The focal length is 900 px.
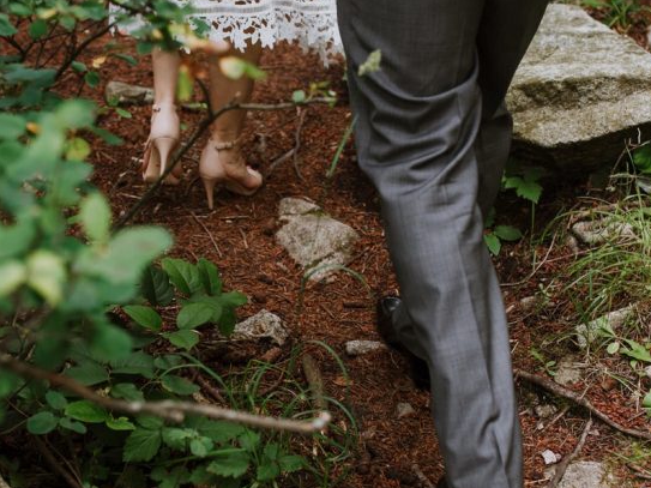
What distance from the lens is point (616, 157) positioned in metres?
2.77

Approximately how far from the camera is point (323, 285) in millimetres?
2654

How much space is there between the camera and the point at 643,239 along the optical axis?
2.48 m

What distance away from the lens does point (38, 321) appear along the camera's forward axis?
0.94m

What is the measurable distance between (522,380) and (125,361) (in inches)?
40.7

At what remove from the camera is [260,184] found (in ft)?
9.88

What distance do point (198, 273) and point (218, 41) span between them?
78cm

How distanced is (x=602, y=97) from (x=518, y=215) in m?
0.43

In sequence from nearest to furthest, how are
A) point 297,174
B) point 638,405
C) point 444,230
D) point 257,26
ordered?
point 444,230
point 638,405
point 257,26
point 297,174

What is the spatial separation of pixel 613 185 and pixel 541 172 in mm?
218

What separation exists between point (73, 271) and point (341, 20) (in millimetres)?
1132

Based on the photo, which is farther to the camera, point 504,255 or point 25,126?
point 504,255

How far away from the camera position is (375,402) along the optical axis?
2.28m

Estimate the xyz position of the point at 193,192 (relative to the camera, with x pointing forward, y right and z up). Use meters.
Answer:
(2.98, -0.44, 0.17)

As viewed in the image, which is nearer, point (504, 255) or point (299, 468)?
point (299, 468)

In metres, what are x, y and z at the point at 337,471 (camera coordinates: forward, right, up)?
(2.05, 0.03, -0.53)

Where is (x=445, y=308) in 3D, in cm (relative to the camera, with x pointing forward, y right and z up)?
(177, 23, -13)

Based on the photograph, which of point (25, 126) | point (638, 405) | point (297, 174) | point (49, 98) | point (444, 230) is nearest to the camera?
point (25, 126)

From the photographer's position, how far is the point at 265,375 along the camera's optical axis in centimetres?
225

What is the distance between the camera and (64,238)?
2.94 ft

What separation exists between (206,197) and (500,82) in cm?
121

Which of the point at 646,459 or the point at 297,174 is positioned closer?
the point at 646,459

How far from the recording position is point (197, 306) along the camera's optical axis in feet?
6.70
